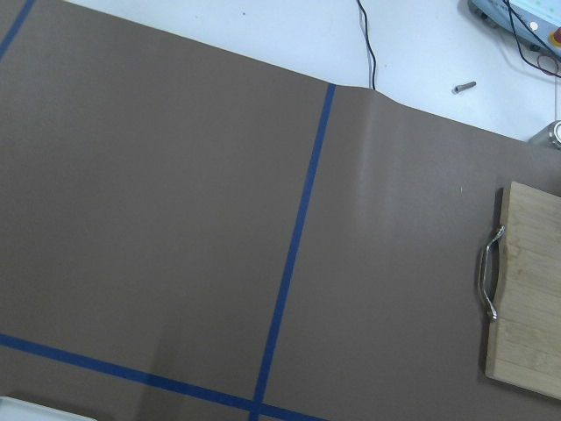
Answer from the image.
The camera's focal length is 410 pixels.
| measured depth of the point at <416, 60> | 0.71 metres |
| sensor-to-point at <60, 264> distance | 0.43 metres |
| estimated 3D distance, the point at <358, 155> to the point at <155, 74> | 0.28 metres |
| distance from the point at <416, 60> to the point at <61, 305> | 0.65 metres |
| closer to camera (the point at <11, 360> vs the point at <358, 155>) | the point at <11, 360> |
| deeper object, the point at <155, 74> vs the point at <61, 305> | the point at <155, 74> |
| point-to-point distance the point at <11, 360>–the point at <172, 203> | 0.22 metres |
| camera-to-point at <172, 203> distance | 0.46 metres |
